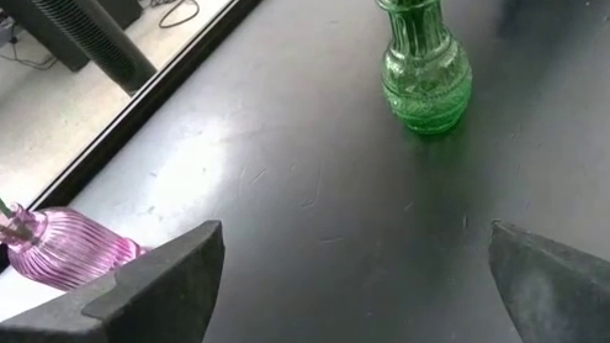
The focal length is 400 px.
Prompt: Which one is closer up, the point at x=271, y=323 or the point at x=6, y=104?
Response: the point at x=271, y=323

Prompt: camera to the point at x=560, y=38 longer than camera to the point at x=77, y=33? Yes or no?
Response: no

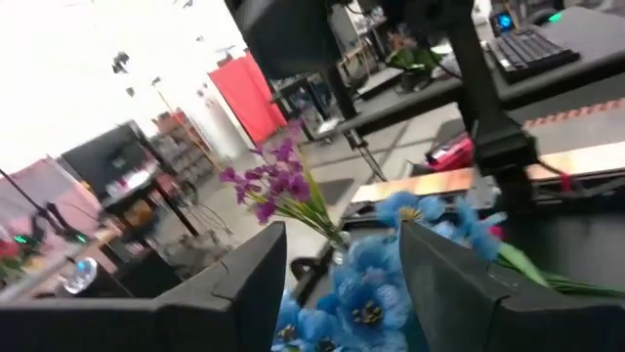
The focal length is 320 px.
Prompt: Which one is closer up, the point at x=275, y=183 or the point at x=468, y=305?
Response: the point at x=468, y=305

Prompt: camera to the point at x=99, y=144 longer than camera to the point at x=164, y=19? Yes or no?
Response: no

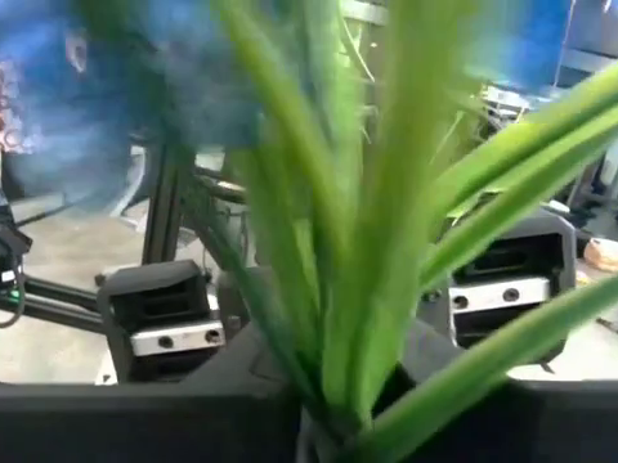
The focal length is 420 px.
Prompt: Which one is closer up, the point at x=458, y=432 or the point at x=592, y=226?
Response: the point at x=458, y=432

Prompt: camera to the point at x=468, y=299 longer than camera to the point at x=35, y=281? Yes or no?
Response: no

